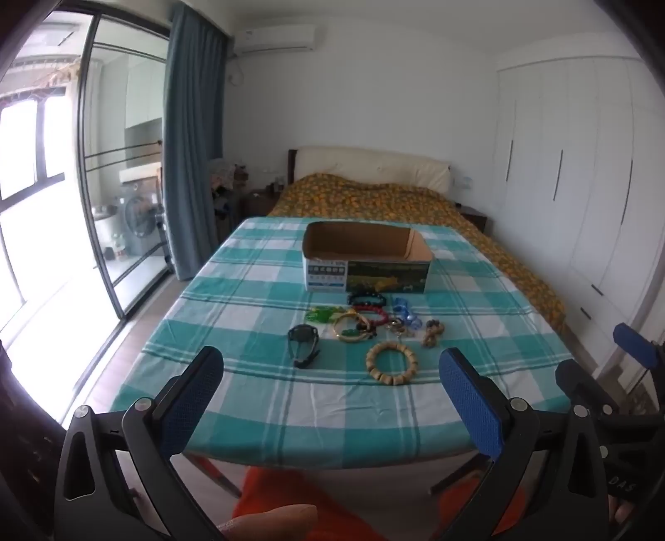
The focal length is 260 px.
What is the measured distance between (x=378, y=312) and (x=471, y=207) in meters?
2.947

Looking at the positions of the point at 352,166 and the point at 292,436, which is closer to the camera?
the point at 292,436

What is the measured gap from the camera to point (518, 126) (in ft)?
6.039

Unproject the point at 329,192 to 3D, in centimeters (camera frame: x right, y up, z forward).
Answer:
(-0.4, 76.4, 227.2)

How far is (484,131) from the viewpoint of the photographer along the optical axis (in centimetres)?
228.1

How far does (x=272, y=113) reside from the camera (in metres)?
2.292

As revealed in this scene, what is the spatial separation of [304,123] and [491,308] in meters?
2.564

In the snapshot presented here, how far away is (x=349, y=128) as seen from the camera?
2379mm

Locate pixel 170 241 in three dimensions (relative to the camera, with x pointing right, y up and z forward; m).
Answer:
(-1.251, 0.266, 1.725)

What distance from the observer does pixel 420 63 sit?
1.947 m

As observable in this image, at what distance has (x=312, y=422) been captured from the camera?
0.970ft

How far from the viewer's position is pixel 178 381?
79 mm

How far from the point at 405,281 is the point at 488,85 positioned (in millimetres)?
3171

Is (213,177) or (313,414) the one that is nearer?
(313,414)

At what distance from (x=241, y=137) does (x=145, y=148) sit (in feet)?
3.759

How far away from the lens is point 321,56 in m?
1.956

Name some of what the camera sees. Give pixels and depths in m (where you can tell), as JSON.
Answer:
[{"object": "teal-and-white checked cloth", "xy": [258, 291], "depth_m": 0.555}, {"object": "open-topped cardboard box", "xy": [366, 260]}, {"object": "red bead bracelet", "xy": [372, 315]}, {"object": "black wristwatch", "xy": [304, 342], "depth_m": 0.427}]

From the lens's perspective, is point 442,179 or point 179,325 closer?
point 179,325
